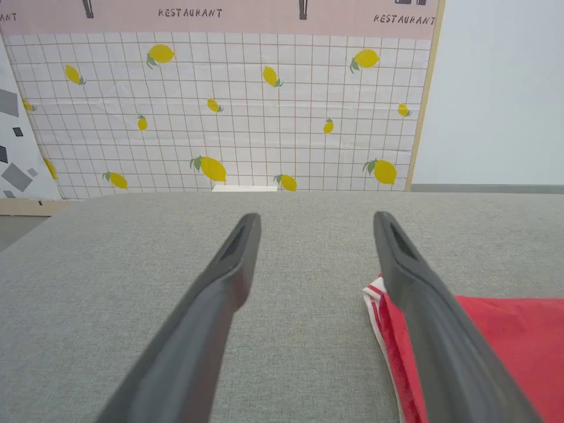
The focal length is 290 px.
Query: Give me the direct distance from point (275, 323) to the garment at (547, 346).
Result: 0.200 metres.
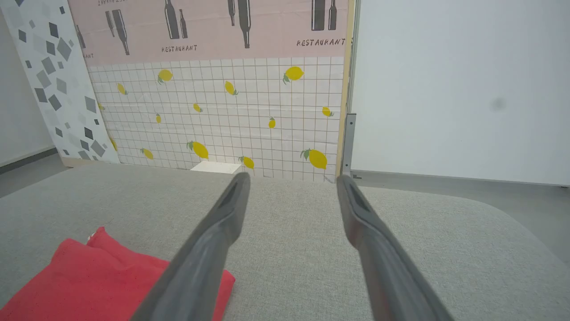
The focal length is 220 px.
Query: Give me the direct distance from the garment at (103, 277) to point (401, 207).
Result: 0.437 metres.
